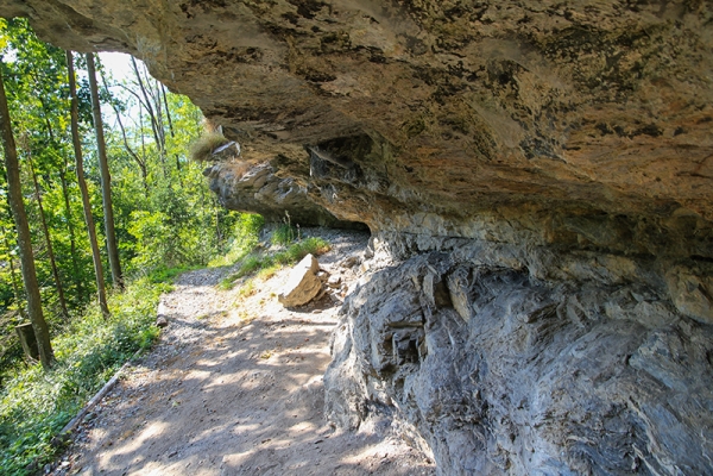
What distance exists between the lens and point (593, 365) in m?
2.13

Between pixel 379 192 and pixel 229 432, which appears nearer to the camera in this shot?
pixel 379 192

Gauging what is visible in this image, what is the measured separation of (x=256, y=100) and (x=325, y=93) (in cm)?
55

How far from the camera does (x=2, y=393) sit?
7.98m

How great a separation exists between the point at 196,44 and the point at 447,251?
9.65 ft

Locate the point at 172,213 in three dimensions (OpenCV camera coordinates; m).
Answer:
(-8.01, -1.06, 18.03)

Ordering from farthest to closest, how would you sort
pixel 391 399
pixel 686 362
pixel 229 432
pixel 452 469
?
pixel 229 432
pixel 391 399
pixel 452 469
pixel 686 362

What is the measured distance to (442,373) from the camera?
10.7 feet

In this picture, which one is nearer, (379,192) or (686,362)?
(686,362)

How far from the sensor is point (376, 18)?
151cm

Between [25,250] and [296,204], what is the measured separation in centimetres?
712

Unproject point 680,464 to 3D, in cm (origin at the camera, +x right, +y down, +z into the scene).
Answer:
(131, 91, 167)

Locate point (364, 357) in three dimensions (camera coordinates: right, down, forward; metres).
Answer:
(0.08, 1.20, 4.15)

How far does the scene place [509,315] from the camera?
9.55 ft

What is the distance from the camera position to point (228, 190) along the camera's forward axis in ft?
45.5

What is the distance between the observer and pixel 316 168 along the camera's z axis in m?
4.37

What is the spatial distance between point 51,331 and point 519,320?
14.5 meters

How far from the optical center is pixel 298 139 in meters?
3.70

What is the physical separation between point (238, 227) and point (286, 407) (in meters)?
13.2

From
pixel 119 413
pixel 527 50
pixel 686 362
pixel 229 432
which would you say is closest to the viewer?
pixel 527 50

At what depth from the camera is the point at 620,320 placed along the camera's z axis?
7.41 feet

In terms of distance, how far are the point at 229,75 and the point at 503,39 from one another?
1410mm
